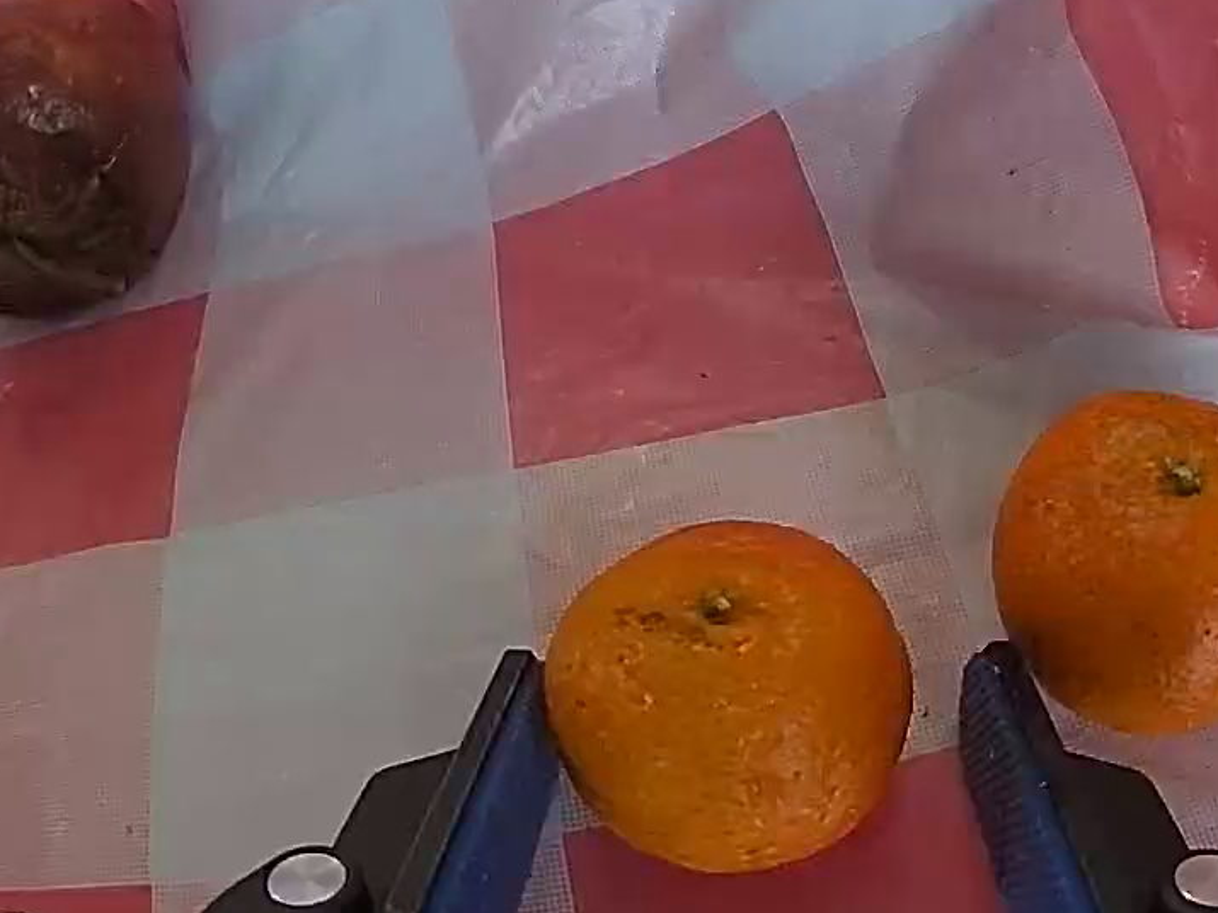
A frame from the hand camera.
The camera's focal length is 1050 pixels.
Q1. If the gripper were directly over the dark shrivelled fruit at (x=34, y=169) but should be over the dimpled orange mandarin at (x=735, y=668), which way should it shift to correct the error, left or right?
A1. Right.

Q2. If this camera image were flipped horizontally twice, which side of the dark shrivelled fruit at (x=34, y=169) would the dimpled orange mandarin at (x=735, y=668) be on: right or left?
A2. Right.

